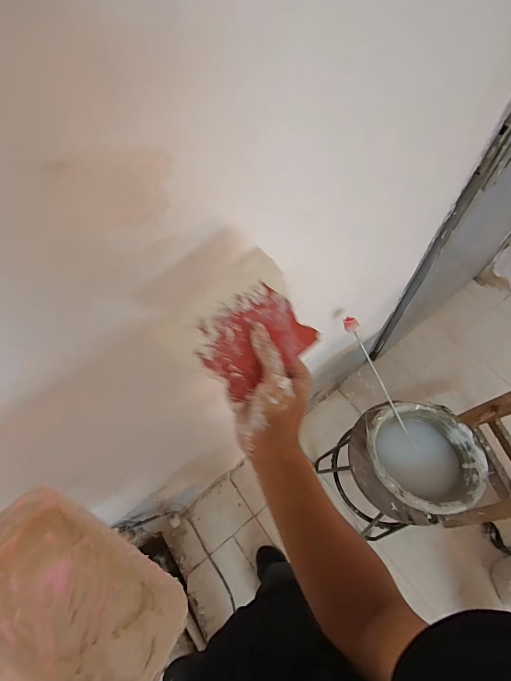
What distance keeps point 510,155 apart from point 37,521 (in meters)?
0.957

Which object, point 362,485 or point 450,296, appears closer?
point 362,485

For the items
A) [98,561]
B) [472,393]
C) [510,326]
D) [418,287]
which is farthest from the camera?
[510,326]

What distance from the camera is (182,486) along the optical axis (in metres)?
0.989

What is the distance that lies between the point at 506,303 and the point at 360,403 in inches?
34.02

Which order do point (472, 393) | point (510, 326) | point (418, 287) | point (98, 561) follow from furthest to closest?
point (510, 326)
point (472, 393)
point (418, 287)
point (98, 561)

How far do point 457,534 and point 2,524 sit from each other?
1364mm

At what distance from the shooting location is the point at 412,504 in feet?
2.313

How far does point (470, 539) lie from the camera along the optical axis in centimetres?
114.8

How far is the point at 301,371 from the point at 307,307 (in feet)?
1.561

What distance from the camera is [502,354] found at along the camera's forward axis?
144.3 centimetres

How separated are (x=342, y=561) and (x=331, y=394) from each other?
3.670ft

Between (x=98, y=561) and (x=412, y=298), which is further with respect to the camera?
(x=412, y=298)

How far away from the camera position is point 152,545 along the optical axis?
3.803 feet

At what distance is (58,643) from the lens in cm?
29.6

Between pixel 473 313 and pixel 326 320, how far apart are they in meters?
1.128

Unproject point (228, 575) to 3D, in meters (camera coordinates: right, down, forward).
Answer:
(-0.094, 0.803, 1.126)

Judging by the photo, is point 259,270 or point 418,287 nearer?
point 259,270

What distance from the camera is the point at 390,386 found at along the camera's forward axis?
1427mm

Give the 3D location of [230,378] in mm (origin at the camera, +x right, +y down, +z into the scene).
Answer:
(-22, 34, 294)

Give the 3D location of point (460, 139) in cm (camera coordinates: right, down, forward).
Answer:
(37.0, -36.4, 59.4)

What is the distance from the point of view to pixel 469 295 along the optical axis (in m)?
1.565

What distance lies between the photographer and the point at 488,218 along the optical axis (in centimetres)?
134.9
